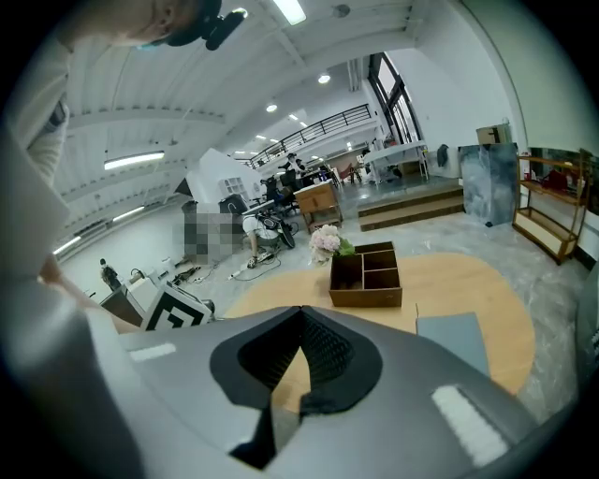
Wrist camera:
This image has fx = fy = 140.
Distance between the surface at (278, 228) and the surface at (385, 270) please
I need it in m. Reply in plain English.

approx 1.91 m

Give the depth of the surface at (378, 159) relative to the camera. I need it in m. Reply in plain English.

Depth: 2.32 m.

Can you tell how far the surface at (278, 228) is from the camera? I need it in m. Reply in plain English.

2.14 m from the camera.

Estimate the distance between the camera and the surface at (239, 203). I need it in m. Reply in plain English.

Maybe 3.53 m.

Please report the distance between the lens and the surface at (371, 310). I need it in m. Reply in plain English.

Estimated at 0.33 m.

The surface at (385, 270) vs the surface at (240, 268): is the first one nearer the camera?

yep

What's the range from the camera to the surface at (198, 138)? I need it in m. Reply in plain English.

2.28 m or so.

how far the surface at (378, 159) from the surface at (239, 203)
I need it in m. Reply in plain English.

roughly 3.41 m

